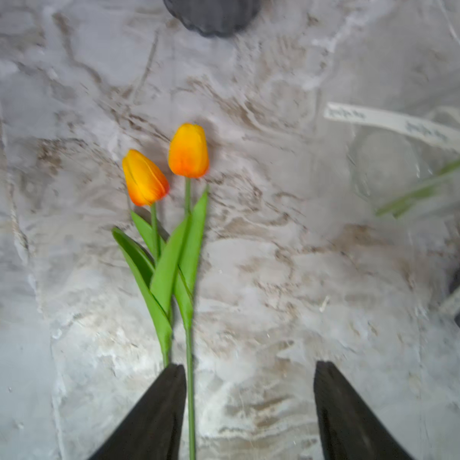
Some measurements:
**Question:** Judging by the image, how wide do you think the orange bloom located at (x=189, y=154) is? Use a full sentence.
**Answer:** Edge to edge, the orange bloom located at (x=189, y=154) spans 3.2 cm.

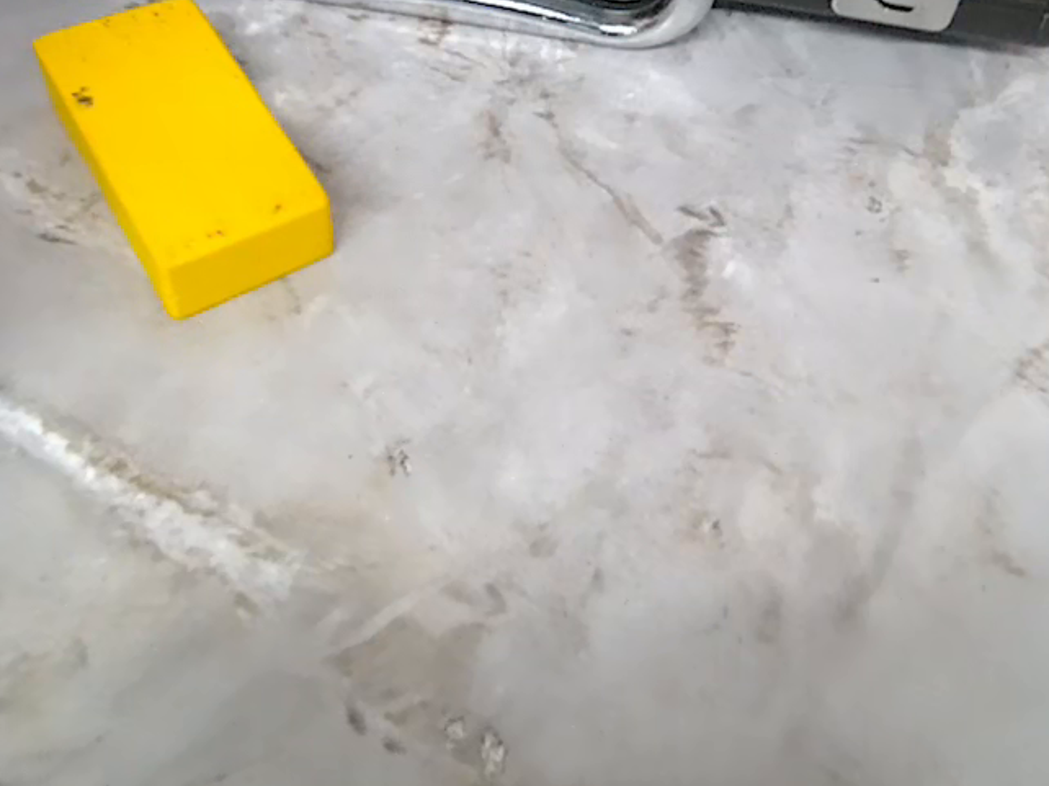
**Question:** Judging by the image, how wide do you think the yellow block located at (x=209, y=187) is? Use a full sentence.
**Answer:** Edge to edge, the yellow block located at (x=209, y=187) spans 3.0 cm.

